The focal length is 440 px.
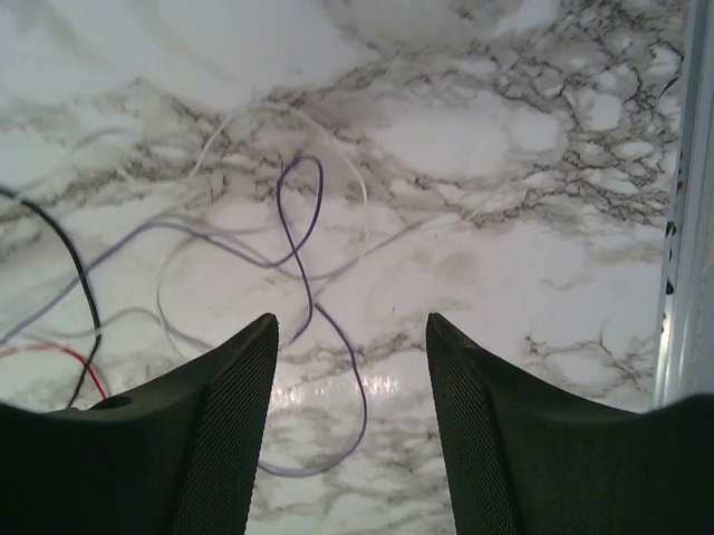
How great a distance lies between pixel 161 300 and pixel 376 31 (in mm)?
195

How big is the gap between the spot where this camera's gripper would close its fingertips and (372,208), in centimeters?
12.3

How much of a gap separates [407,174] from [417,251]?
46 mm

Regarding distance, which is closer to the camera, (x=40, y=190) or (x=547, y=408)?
(x=547, y=408)

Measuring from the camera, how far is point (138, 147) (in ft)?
0.776

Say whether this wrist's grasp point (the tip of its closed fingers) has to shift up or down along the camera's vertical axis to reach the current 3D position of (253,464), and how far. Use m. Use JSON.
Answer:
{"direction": "down", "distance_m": 0.035}

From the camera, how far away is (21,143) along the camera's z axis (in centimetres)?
22.9

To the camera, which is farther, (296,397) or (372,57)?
(296,397)

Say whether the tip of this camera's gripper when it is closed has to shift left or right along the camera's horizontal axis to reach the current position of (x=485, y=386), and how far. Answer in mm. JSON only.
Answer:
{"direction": "right", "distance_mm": 31}

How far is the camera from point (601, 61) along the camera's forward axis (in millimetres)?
254

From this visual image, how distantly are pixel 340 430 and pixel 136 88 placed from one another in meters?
0.236

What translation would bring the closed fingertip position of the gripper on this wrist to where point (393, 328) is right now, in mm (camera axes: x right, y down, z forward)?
(27, 19, 128)

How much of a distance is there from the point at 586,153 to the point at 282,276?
0.653ft

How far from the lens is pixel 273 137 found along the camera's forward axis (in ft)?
0.798

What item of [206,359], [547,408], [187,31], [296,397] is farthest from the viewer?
[296,397]

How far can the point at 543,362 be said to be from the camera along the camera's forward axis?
0.295 metres

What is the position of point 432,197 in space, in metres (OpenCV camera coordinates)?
(0.043, -0.043, 0.261)

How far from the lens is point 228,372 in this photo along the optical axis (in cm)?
9.4

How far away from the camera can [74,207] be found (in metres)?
0.240

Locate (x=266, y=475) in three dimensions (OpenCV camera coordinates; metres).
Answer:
(-0.062, 0.137, 0.291)

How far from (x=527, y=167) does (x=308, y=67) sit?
0.140 m

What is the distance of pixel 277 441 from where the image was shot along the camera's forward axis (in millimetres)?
286

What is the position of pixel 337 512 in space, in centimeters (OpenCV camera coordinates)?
(-1.5, 16.9, 30.4)

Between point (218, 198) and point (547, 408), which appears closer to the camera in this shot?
point (547, 408)

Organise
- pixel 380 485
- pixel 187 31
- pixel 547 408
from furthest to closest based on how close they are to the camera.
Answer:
pixel 380 485, pixel 187 31, pixel 547 408

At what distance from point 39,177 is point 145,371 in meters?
0.124

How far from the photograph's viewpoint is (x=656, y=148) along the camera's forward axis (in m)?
0.270
